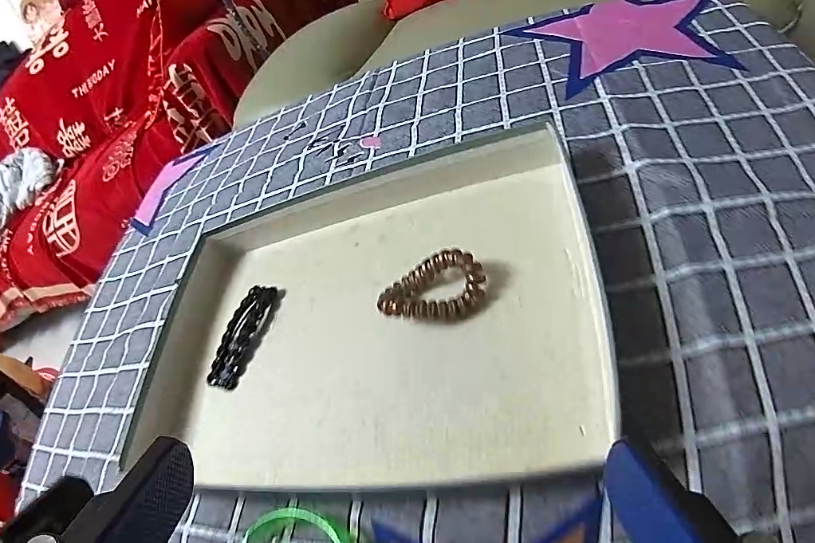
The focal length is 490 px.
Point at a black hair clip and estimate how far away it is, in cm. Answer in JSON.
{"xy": [245, 336], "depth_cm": 32.2}
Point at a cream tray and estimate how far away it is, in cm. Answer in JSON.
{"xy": [585, 316], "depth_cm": 23.2}
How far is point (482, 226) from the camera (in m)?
0.295
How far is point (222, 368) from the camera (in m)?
0.317
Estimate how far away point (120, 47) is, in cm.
139.2
